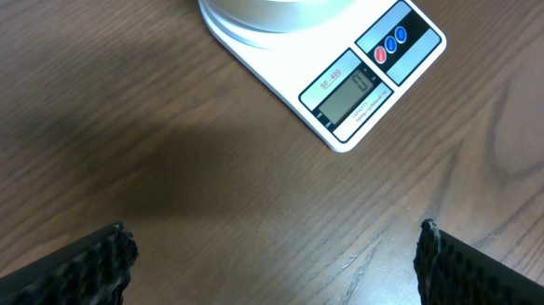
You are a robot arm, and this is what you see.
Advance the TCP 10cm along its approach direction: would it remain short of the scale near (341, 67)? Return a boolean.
true
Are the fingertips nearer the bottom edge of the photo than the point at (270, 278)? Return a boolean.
false
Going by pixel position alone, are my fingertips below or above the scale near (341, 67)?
below
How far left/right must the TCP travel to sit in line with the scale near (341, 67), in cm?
5 right
